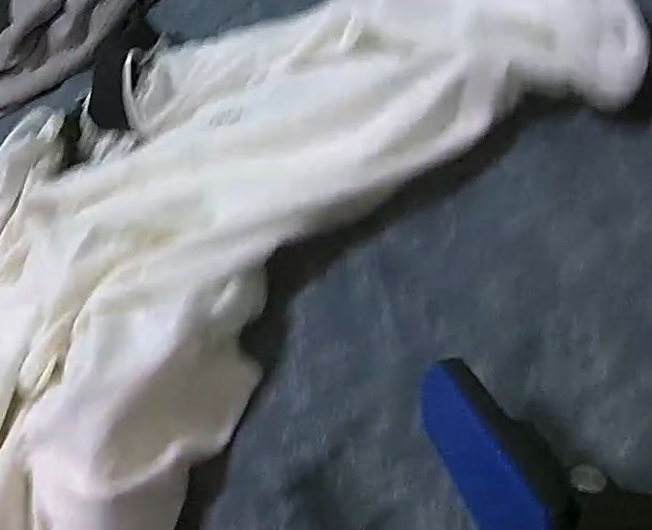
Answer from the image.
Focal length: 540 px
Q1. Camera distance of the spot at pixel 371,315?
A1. Around 18.7 centimeters.

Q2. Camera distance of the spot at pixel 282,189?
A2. Around 19.3 centimeters.

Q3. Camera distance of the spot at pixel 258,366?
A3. Around 19.1 centimeters.

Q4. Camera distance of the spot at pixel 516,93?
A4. Around 19.3 centimeters.

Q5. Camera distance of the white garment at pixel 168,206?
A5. Around 21.0 centimeters.

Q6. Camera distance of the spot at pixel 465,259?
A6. Around 18.3 centimeters.

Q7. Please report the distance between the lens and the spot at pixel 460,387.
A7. Around 10.8 centimeters.

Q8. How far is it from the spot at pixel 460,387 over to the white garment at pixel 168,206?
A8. Around 14.7 centimeters.

